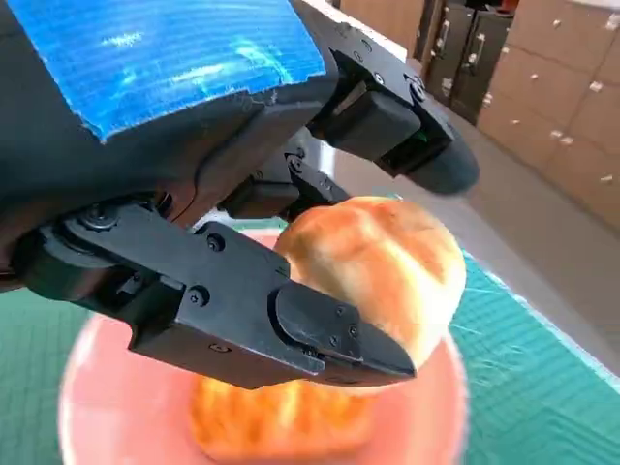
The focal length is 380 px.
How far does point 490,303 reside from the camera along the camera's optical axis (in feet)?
1.19

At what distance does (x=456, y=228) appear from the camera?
1.61m

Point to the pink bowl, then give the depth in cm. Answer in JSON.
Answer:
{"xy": [98, 387], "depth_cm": 17.9}

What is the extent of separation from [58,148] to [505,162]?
7.990 feet

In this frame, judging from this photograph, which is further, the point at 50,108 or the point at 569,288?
the point at 569,288

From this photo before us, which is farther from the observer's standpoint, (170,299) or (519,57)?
(519,57)

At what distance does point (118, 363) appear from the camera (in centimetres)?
19.4

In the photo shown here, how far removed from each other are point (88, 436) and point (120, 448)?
0.64 inches

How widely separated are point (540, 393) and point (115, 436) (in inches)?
11.39

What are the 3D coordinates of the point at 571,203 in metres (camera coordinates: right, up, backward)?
(1.267, 0.150, -1.817)

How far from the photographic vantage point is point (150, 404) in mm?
197

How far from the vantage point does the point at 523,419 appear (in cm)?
26.9

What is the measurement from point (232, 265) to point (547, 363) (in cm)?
33.0

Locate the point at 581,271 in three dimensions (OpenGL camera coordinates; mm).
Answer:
(1025, -138, -1412)

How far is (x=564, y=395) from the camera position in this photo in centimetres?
28.7

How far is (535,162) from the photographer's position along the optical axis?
6.747 feet

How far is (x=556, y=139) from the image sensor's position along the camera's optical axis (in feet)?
6.30

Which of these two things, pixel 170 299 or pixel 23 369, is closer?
pixel 170 299

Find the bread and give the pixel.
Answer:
[388,262]
